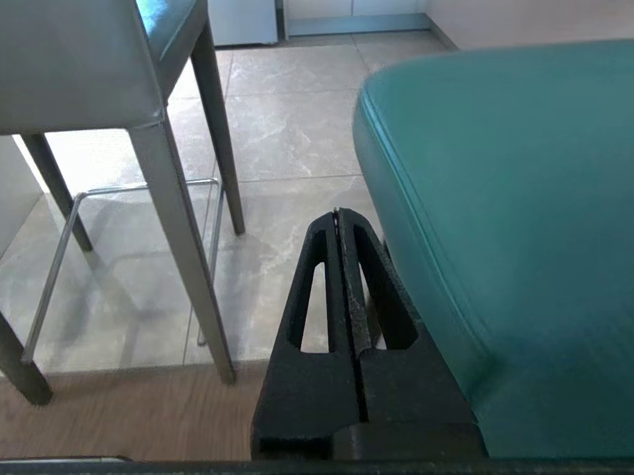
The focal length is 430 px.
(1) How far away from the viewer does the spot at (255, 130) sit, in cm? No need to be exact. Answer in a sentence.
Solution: The spot at (255, 130) appears at a camera distance of 147 centimeters.
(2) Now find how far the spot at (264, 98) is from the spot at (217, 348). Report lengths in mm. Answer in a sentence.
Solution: Between the spot at (217, 348) and the spot at (264, 98), the distance is 1191 millimeters.
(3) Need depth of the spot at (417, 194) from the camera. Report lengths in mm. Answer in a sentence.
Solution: From the lens, the spot at (417, 194) is about 242 millimeters away.
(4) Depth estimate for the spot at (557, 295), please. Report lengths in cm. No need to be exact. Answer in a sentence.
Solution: The distance between the lens and the spot at (557, 295) is 17 centimeters.
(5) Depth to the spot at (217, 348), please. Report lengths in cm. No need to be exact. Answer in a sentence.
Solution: In this image, the depth of the spot at (217, 348) is roughly 71 centimeters.
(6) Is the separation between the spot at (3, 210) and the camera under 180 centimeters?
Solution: Yes
